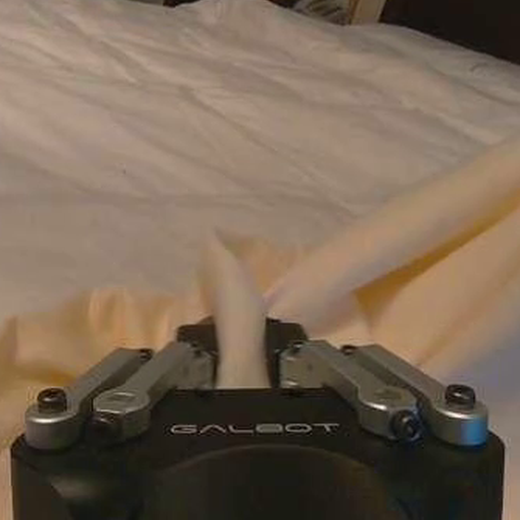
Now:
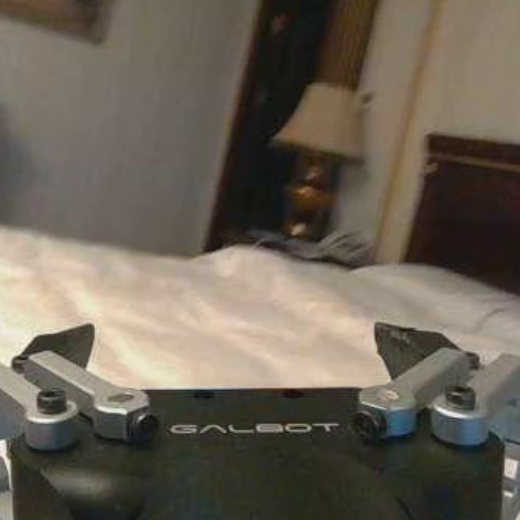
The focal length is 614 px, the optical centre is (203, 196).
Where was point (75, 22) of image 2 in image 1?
out of view
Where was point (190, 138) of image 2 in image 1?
out of view
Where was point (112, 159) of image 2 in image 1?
out of view
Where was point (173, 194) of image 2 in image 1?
out of view
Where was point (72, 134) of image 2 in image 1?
out of view
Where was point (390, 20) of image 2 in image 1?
out of view
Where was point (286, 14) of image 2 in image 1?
out of view
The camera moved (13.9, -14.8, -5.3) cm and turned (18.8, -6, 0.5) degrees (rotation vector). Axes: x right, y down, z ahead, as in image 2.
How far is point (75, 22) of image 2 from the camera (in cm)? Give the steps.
In image 1: out of view, so can't triangulate
Depth by eye ≈ 353.3 cm
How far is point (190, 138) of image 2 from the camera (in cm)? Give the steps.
In image 1: out of view, so can't triangulate
Depth by eye ≈ 401.1 cm
